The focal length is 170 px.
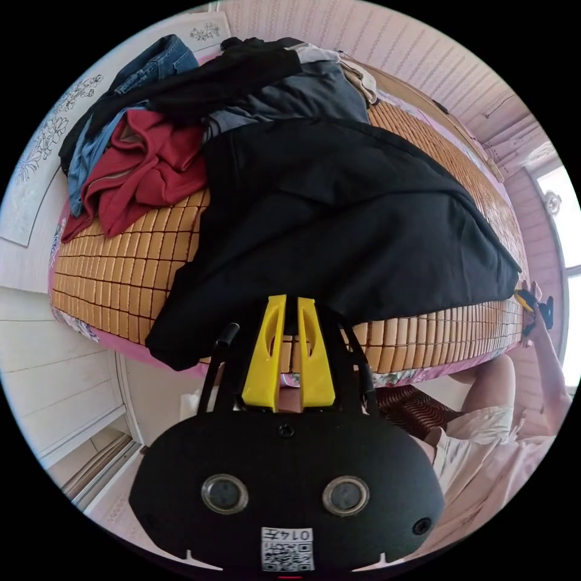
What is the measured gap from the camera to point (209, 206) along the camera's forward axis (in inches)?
8.02

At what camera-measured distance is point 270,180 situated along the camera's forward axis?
0.613 feet

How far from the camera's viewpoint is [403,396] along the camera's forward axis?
50.5cm

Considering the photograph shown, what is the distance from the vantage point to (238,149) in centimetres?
18.5

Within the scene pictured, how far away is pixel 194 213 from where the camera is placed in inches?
8.21

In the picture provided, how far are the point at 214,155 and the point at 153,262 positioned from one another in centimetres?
18.6

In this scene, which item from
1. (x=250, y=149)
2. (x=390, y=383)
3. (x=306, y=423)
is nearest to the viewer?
(x=306, y=423)

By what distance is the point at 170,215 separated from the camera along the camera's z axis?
20.3 centimetres

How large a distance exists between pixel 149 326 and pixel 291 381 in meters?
0.220

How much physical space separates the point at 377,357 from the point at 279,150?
32.4cm

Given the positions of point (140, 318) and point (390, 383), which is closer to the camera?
point (140, 318)

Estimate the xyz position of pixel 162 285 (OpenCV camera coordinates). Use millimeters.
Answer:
(-182, -15, 197)

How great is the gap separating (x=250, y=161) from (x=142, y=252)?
210 millimetres

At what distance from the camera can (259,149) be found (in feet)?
0.598

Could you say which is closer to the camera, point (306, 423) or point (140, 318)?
point (306, 423)

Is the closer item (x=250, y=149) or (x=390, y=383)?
(x=250, y=149)

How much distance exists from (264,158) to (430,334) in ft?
1.256

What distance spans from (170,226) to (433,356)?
49.2 centimetres

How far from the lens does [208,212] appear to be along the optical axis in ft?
0.645

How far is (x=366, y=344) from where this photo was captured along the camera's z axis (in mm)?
219

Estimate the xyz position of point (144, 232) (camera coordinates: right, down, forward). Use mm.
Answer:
(-235, -103, 198)

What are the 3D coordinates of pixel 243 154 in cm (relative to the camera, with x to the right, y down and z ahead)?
(-6.9, -20.2, 18.5)

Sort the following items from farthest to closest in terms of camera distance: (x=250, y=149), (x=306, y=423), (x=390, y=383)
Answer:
1. (x=390, y=383)
2. (x=250, y=149)
3. (x=306, y=423)
